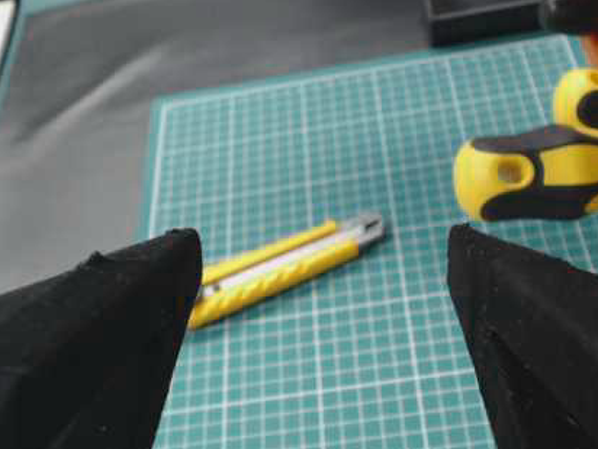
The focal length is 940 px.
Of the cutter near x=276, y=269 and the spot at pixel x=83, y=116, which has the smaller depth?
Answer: the cutter near x=276, y=269
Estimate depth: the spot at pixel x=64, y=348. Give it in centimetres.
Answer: 9.0cm
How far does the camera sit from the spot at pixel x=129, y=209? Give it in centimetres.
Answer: 57.4cm
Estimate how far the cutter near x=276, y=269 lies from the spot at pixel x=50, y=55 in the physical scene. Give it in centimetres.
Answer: 28.9cm
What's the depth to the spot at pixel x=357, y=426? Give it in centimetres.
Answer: 45.1cm
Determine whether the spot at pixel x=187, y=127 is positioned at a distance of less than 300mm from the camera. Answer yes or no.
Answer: no
